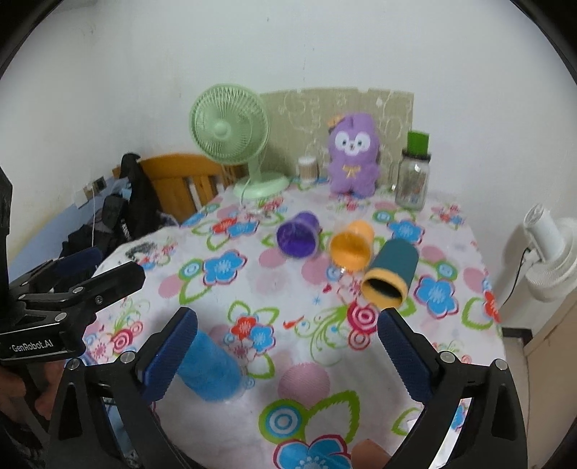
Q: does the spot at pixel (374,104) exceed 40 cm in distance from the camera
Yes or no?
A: yes
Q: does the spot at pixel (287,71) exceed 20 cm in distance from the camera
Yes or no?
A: yes
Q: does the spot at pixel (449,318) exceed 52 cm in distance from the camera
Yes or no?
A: no
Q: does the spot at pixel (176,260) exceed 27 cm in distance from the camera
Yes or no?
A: yes
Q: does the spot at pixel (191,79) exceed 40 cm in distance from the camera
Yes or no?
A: yes
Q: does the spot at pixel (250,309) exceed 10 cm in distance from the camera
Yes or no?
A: yes
